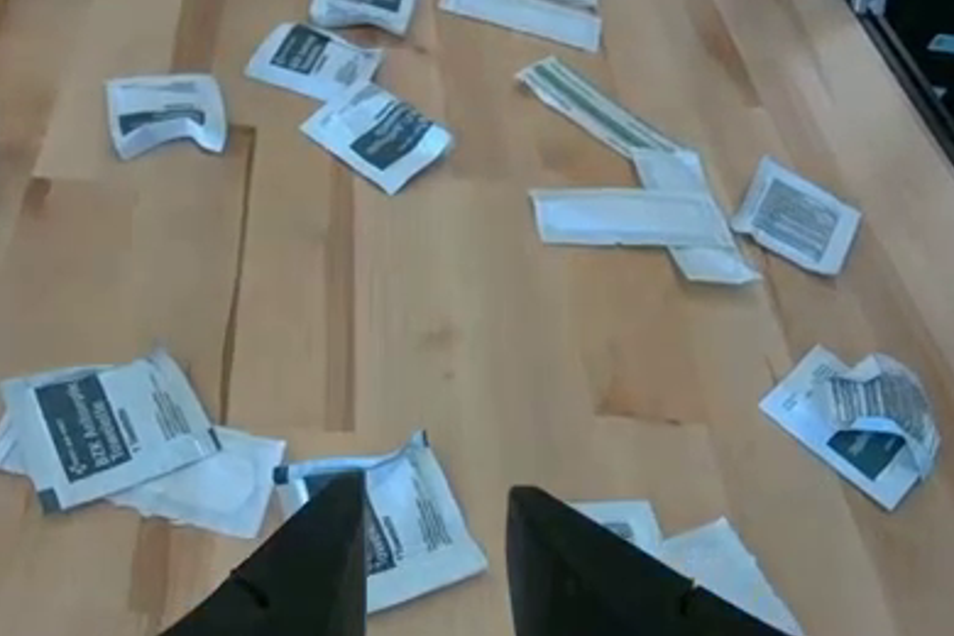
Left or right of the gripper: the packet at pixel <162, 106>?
left

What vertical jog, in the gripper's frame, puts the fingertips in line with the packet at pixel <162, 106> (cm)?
up 5.0

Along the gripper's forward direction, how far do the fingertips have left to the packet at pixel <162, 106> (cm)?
27.5

